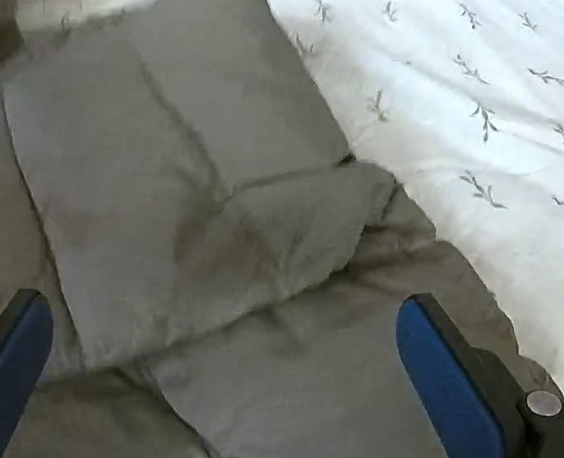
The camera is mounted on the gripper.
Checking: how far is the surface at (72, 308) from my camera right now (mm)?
166 millimetres, roughly.
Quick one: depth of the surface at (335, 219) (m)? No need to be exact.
About 0.18 metres.
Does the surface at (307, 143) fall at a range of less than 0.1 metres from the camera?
nope
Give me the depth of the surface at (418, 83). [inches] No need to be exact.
The surface at (418, 83) sits about 11 inches away.
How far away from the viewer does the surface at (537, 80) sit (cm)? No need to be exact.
It's roughly 27 centimetres from the lens.
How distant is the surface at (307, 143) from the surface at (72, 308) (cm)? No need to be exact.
Straight line: 11 centimetres.
